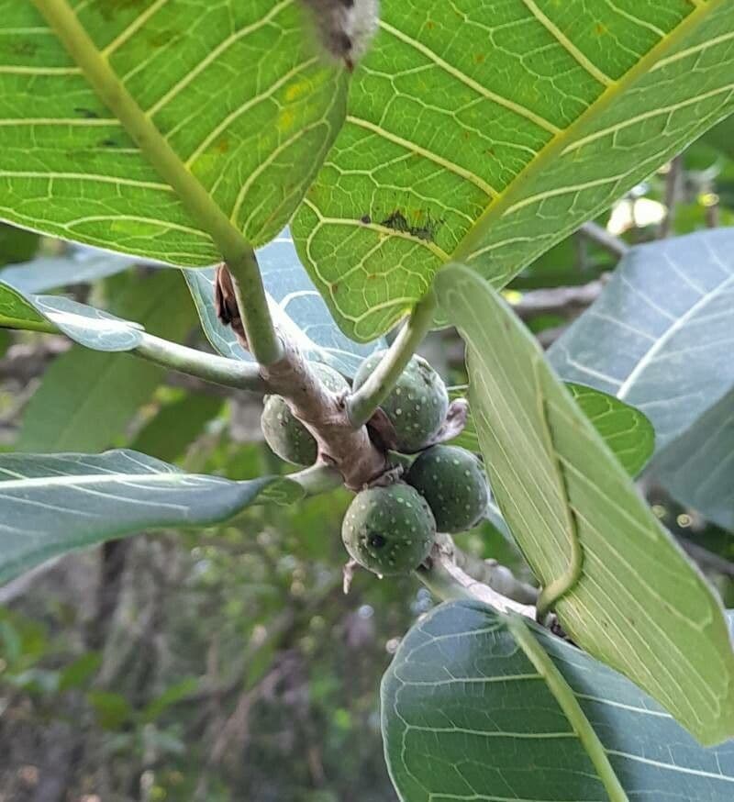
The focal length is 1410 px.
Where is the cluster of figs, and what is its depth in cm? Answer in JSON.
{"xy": [416, 490], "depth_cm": 27.6}
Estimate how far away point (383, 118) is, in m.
0.226
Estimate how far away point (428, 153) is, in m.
0.229
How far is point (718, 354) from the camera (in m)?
0.367
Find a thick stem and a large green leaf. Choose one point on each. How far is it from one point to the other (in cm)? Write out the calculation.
Thick stem: at (325, 418), depth ≈ 25.5 cm
Large green leaf: at (604, 420), depth ≈ 30.6 cm
Gap across the image ≈ 5.9 cm
Depth gap = 30.6 - 25.5 = 5.1 cm
Total distance = sqrt(gap across the image^2 + depth gap^2) = sqrt(5.9^2 + 5.1^2) = 7.8 cm
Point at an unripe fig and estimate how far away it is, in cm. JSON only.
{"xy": [290, 425], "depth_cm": 27.4}
